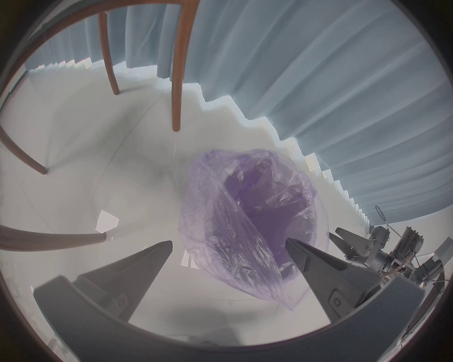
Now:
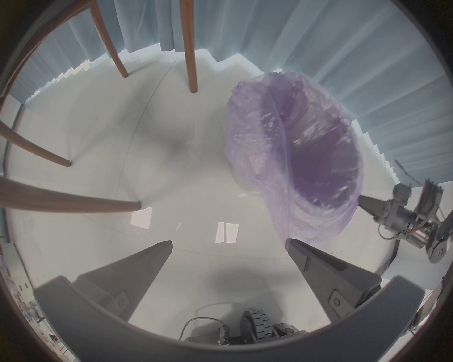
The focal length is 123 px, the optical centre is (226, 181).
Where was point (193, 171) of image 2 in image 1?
[160, 213]
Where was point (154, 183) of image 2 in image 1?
[122, 216]
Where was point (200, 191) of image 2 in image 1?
[165, 232]
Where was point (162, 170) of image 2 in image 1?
[132, 206]
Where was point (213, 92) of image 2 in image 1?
[195, 133]
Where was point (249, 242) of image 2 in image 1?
[206, 285]
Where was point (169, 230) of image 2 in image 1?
hidden
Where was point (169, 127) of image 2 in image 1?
[145, 162]
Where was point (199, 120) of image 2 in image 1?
[175, 161]
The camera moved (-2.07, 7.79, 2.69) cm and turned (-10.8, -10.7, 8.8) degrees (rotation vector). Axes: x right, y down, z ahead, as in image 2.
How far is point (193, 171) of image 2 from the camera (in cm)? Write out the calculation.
In image 1: (160, 213)
Lens distortion: too large to triangulate
Depth ≈ 33.9 cm
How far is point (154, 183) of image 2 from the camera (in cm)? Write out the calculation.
In image 1: (122, 216)
Lens distortion: too large to triangulate
Depth ≈ 31.6 cm
